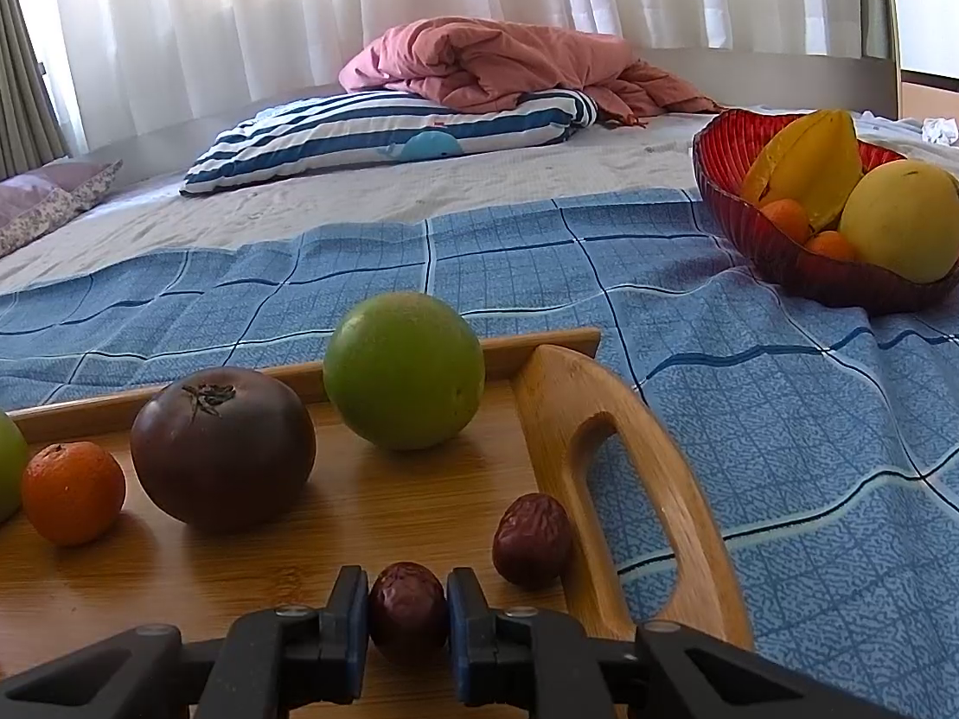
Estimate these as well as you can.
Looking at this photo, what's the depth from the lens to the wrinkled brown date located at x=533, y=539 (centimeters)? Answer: That's 17.4 cm.
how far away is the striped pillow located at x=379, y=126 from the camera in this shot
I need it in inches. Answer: Around 38.0 in.
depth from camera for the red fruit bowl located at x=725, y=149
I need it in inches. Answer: The red fruit bowl located at x=725, y=149 sits about 15.9 in away.
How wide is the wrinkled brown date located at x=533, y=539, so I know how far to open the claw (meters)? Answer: Something like 0.022 m.
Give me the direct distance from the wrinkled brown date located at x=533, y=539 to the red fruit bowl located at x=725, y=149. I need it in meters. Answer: It comes to 0.383 m.
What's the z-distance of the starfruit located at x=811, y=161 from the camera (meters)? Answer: Looks like 0.345 m.
